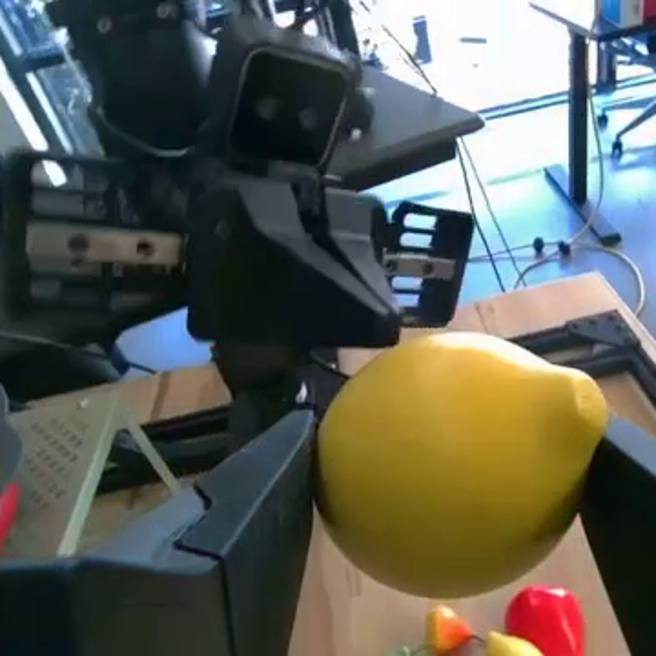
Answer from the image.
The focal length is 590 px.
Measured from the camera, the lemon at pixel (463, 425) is 8 centimeters away.
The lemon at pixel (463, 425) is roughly 4 centimeters across.
